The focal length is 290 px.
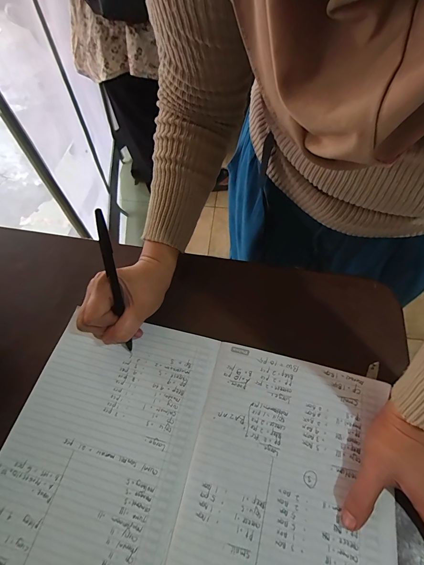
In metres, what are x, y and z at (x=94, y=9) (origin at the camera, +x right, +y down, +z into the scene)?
(-0.300, -0.696, 0.745)

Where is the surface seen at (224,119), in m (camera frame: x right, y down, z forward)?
(0.013, -0.181, 0.323)

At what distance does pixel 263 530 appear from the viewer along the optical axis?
0.241 meters

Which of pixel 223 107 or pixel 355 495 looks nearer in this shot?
pixel 355 495

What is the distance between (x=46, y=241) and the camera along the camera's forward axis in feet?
1.321

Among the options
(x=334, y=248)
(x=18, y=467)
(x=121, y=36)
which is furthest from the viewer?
(x=121, y=36)

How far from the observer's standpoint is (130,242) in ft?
4.559

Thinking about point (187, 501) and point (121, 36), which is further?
point (121, 36)

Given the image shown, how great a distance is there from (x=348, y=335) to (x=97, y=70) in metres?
0.982

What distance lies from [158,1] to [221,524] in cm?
41.3

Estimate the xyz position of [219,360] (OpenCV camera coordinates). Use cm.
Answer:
(0.8, 8.4, 31.5)

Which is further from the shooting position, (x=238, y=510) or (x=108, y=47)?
(x=108, y=47)

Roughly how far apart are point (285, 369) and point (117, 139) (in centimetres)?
159.1

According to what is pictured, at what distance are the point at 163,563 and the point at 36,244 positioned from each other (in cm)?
38.2

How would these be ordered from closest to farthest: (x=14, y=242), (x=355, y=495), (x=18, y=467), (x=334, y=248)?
(x=355, y=495)
(x=18, y=467)
(x=14, y=242)
(x=334, y=248)

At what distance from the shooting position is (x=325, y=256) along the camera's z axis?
0.475 m

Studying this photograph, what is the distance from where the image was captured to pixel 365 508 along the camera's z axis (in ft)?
0.775

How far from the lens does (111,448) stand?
0.277m

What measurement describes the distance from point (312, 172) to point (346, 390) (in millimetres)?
222

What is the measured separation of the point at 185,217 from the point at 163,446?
0.238m

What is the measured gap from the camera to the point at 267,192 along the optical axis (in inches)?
16.91

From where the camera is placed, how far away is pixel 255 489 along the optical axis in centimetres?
25.6

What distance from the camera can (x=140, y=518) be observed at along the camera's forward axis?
0.248 m
